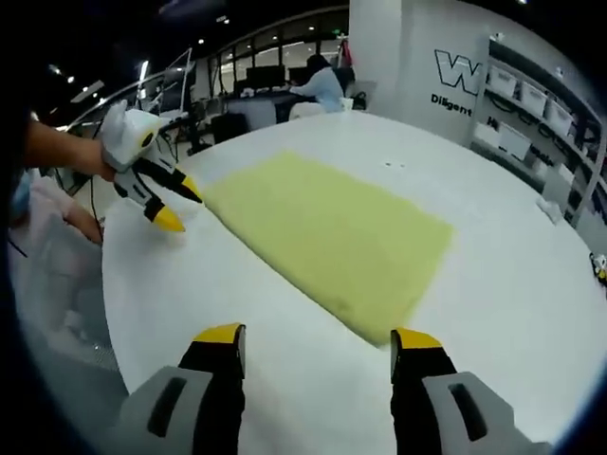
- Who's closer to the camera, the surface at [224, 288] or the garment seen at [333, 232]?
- The surface at [224, 288], by the look of it.
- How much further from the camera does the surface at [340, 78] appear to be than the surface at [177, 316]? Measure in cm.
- Close to 161.0 centimeters.
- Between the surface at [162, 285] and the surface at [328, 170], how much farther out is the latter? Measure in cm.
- Something like 18.5 centimeters.
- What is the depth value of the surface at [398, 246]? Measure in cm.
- I'd say 23.2 centimeters.
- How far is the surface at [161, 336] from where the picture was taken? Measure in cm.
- Its depth is about 14.5 centimeters.
